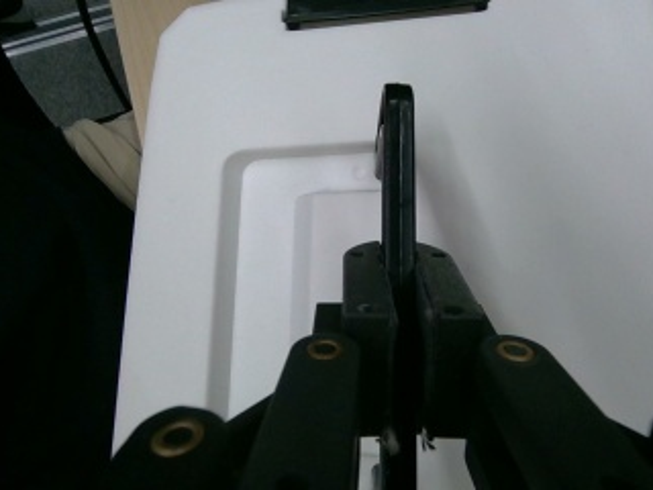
[INFO] depth order the spot at 86,78 vs the spot at 364,166 - farther: spot at 86,78
[INFO] the spot at 647,317 camera distance (centimetres): 9
[INFO] more distant of the spot at 111,101 / the spot at 84,352: spot at 111,101
[INFO] closest to lens, the spot at 392,382 or the spot at 256,76: spot at 392,382
[INFO] est. distance the spot at 111,101 to the spot at 256,76 (centimetres): 120
[INFO] point-to-point distance the spot at 364,166–the spot at 392,382 (centimetres): 7
